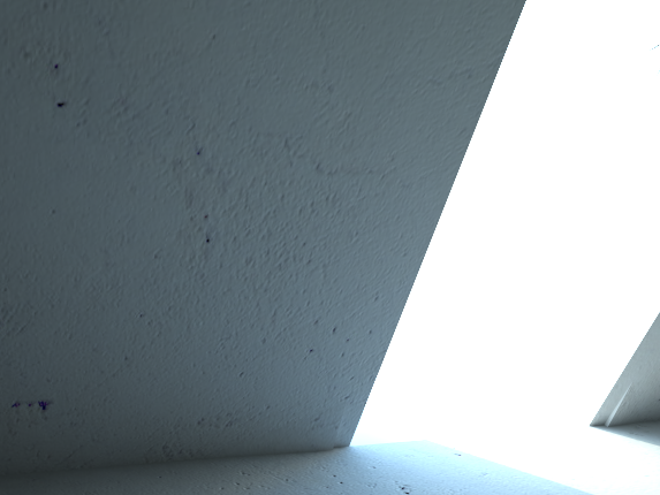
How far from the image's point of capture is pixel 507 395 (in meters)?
2.81

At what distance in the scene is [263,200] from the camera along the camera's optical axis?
1.82m

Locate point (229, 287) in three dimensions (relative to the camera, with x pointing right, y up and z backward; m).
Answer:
(-0.19, -0.07, -1.97)

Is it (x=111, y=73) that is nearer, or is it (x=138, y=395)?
(x=111, y=73)

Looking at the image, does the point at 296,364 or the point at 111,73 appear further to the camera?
the point at 296,364

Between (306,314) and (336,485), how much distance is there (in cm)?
40

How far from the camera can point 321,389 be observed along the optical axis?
2272 mm

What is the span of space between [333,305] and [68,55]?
0.79m

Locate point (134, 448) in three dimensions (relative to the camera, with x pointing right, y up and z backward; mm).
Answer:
(-417, -428, -2260)

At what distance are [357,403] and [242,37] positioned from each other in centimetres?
105

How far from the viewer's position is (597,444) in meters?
2.52

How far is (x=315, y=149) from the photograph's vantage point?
1.76 metres

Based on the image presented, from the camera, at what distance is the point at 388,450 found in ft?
7.99

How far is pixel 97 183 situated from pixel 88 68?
23 cm

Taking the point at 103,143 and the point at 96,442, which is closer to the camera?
the point at 103,143

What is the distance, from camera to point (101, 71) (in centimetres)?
155

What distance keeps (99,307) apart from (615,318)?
4.26ft

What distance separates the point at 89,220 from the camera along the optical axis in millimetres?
1764

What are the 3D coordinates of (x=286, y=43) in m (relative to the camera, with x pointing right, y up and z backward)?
(-0.07, 0.32, -1.59)

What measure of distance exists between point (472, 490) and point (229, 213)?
2.75 ft

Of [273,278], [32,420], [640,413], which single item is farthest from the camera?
[640,413]

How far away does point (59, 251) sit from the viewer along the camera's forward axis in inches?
70.8

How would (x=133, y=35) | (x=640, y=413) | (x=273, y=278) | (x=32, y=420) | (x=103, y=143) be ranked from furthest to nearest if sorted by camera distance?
(x=640, y=413) → (x=32, y=420) → (x=273, y=278) → (x=103, y=143) → (x=133, y=35)
